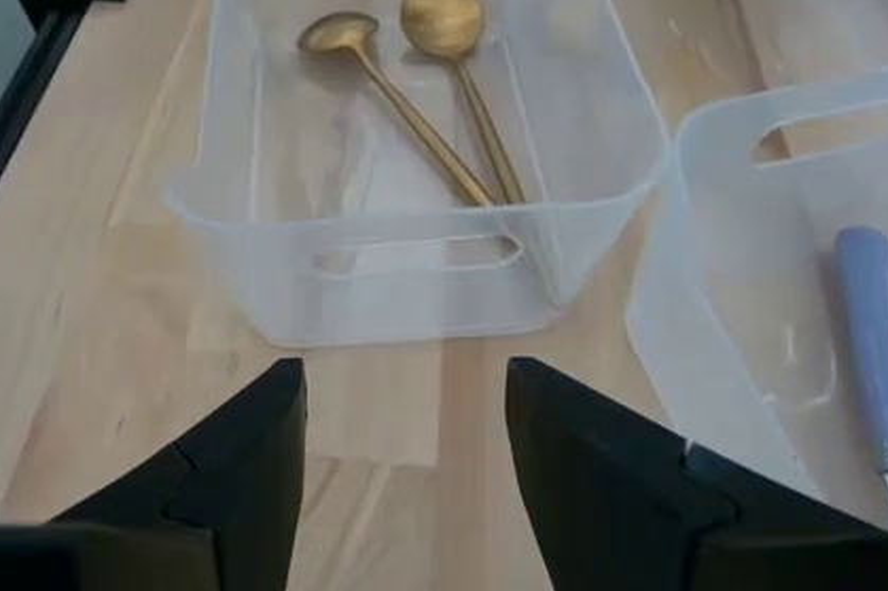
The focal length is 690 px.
Q1. The gold spoon @ (340, 34) — how much sideways and how much up or down to line up in metres? Digits only. Positive means right and down.
A1. -0.018, -0.044

Q2. How far does the arm still need to advance before the fingertips are even with the gold spoon @ (340, 34) in metres? Digits only.
A2. 0.244

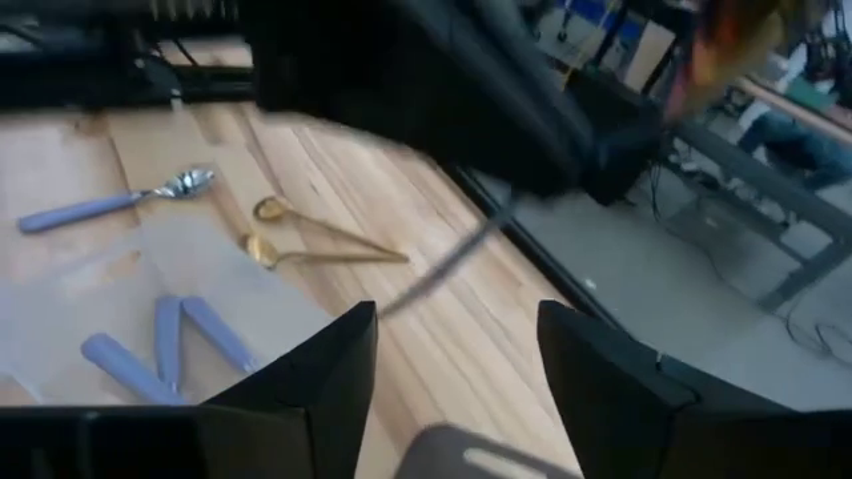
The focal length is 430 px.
Q3. How far does the arm still need to advance before the fingertips are even with the gold spoon @ (261, 250) in metres? Digits only.
A3. 0.316

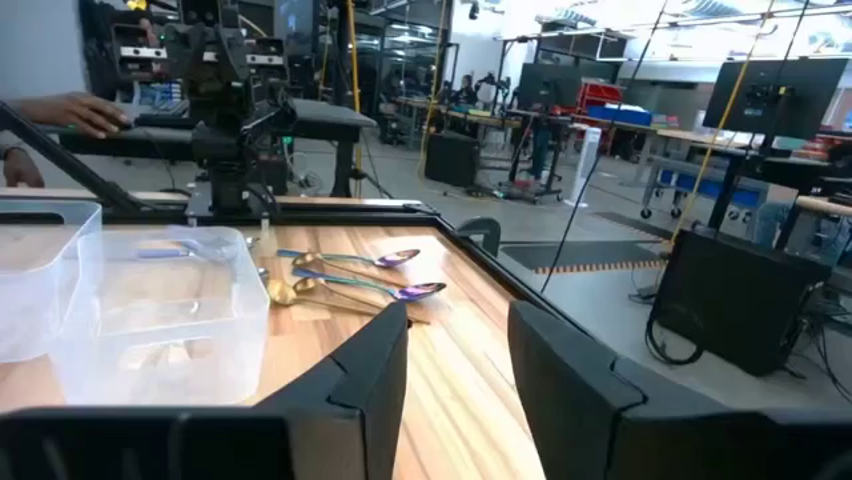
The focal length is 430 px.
Q4. How far does the arm still need to advance before the fingertips are even with the iridescent spoon @ (416, 292) in metres? Digits only.
A4. 0.388

